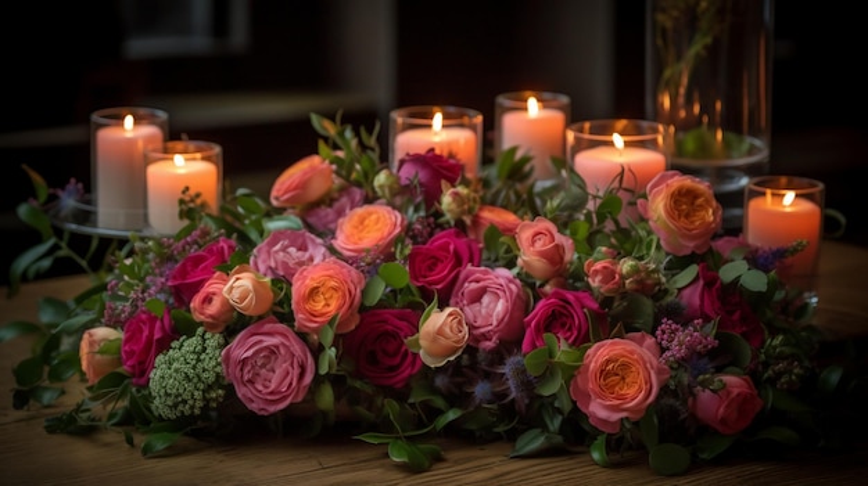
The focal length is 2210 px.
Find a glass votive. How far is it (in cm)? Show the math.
Position in the image: (122, 162)
Opposite edges: (113, 229), (131, 107)
Apparent span = sqrt((131 - 113)^2 + (229 - 107)^2) = 123 px
Real span ≈ 11.7 cm
Depth = focal length * real span / apparent span = 2210 * 11.7 / 123 = 210.2 cm
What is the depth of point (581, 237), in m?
1.826
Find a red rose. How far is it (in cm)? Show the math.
Position in the image: (384, 346)
Opposite edges: (383, 309), (386, 385)
Apparent span = sqrt((386 - 383)^2 + (385 - 309)^2) = 76 px
Real span ≈ 6.1 cm
Depth = focal length * real span / apparent span = 2210 * 6.1 / 76 = 177.4 cm
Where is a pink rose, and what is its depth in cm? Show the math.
Position in the image: (268, 366)
Opposite edges: (250, 326), (286, 406)
Apparent span = sqrt((286 - 250)^2 + (406 - 326)^2) = 88 px
Real span ≈ 7.0 cm
Depth = focal length * real span / apparent span = 2210 * 7.0 / 88 = 175.8 cm
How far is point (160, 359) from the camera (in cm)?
176.4
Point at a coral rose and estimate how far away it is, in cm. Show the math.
Position in the image: (619, 380)
Opposite edges: (587, 414), (655, 341)
Apparent span = sqrt((655 - 587)^2 + (414 - 341)^2) = 100 px
Real span ≈ 7.7 cm
Depth = focal length * real span / apparent span = 2210 * 7.7 / 100 = 170.2 cm
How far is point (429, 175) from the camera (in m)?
1.903
